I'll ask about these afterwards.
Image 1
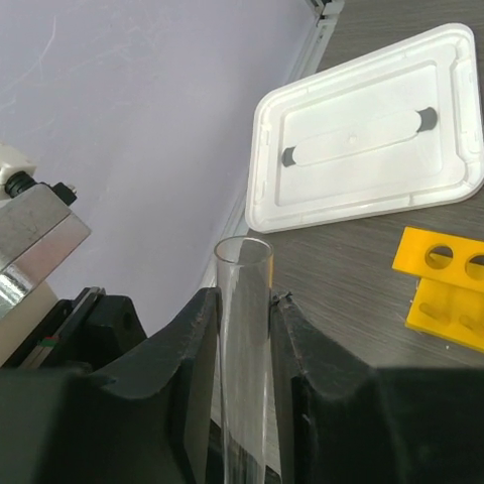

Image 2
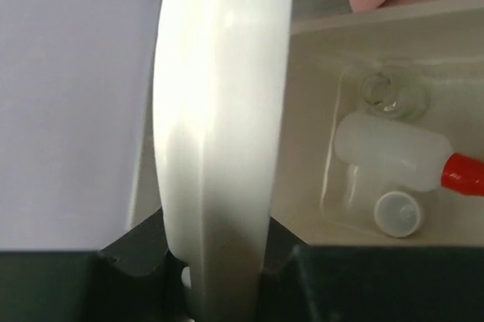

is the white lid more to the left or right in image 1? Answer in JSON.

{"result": "right"}

